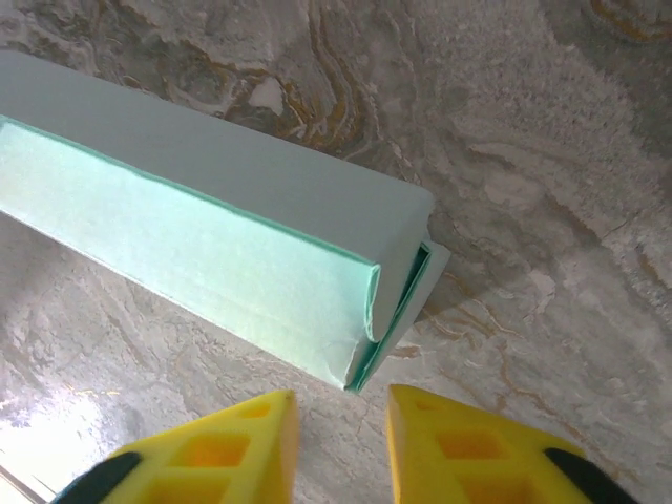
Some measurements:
Input: What's the depth of point (645, 448) in this frame?
Output: Its depth is about 6.7 inches.
Input: Quick sanity check: point (291, 337) more than 2 inches out from the camera? Answer yes or no.
Output: Yes
Input: depth from camera for point (498, 116)
Output: 7.3 inches.
Input: Point (645, 448) and point (90, 131): distance?
Output: Estimated: 9.4 inches.
Input: Looking at this photo, would you say point (212, 89) is nearer to the camera than point (296, 334)? Answer yes or no.
Output: No
